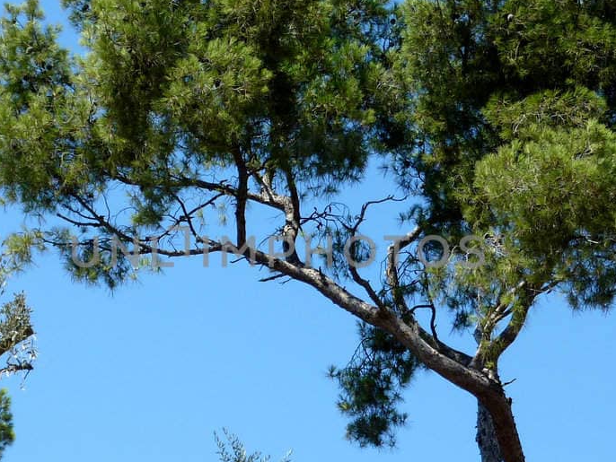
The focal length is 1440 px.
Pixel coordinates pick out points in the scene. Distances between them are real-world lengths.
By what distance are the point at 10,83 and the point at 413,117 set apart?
3.78m

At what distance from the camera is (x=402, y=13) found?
13186 millimetres

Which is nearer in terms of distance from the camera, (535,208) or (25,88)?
(535,208)

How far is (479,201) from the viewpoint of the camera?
1235 centimetres

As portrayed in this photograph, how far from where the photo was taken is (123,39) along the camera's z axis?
12.0 m

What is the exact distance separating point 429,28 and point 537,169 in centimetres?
231

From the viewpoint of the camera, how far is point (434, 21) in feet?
42.2

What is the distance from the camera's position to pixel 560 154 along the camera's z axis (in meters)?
11.1

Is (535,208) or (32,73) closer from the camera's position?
(535,208)

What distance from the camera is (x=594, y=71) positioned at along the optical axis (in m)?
12.6

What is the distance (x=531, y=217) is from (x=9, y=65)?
5305mm

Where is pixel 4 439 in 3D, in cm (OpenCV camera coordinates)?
(-379, 259, 1786)

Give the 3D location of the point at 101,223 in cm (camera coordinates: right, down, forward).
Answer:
(-186, -7, 1294)

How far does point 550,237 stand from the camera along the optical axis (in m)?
11.3

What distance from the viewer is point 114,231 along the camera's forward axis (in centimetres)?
1292

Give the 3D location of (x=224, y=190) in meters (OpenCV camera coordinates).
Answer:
(-0.73, -0.36, 12.70)

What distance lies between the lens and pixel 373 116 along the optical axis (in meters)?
12.6

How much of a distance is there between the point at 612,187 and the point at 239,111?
3.08 m

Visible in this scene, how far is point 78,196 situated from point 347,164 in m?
2.41

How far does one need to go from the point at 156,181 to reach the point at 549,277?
3.46 m
